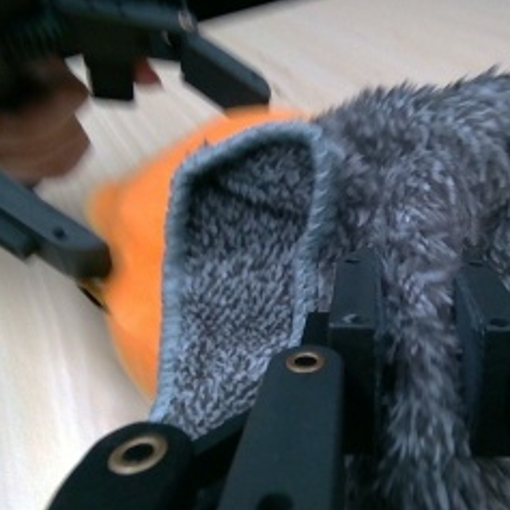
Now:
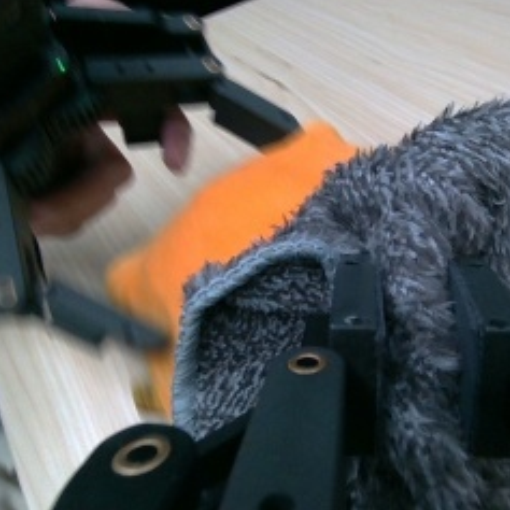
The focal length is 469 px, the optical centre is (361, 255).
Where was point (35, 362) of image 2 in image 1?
out of view
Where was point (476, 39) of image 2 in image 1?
[482, 60]
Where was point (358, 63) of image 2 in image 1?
[360, 75]
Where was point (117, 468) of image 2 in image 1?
on the gripper
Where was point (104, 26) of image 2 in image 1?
out of view
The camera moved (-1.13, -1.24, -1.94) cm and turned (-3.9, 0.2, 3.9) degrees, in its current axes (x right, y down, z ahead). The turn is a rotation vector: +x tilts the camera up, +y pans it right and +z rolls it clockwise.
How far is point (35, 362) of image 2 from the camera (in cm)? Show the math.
In image 1: out of view, so can't triangulate
Estimated depth ≈ 24.1 cm
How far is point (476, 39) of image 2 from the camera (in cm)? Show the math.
In image 1: (482, 60)
Lens distortion: small
Corrected for the turn = (482, 60) rotated by (3.9, -0.2, -3.9) degrees = (469, 14)
Parallax in y = 14 − 39 = -25 px
Pixels from centre = 14 − 255 = -241 px
Depth = (focal length × move down − pixels from centre × move ahead) ÷ parallax = (469 × (-1.24) − (-241) × (-1.94)) ÷ (-25) = (-581.56 − 467.54) ÷ (-25) = -1049.1 ÷ (-25) = 42.0 cm
